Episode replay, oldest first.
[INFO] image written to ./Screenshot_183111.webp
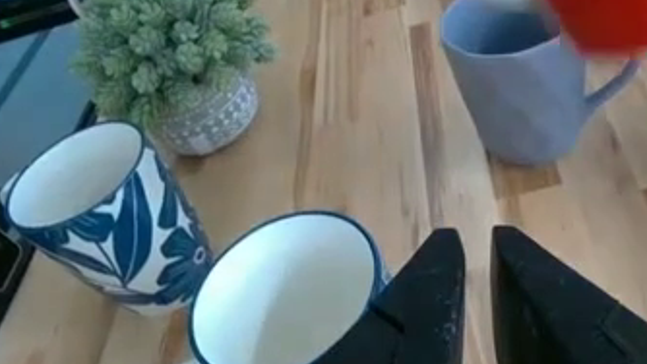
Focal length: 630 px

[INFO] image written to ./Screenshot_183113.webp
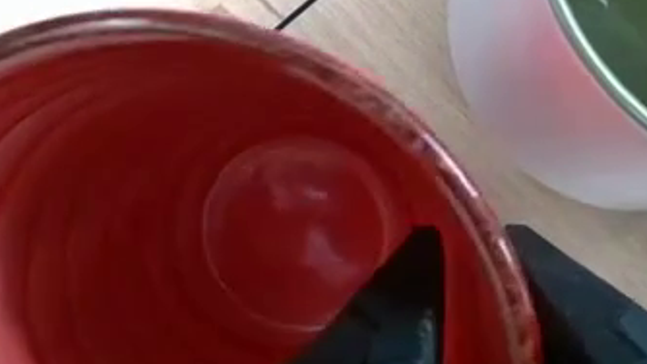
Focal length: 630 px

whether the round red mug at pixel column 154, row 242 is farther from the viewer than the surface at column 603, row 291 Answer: Yes
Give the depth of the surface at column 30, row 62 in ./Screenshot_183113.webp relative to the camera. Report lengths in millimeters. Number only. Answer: 79
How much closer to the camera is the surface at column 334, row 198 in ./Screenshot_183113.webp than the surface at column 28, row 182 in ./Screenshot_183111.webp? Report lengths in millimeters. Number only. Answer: 249
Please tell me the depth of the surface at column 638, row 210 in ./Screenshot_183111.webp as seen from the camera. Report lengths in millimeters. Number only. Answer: 350
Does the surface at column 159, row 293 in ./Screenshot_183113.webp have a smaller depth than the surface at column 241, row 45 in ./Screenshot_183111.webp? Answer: Yes
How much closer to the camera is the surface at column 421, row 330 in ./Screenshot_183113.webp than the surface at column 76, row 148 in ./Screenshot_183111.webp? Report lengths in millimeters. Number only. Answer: 346
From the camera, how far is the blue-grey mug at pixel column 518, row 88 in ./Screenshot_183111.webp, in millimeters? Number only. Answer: 350
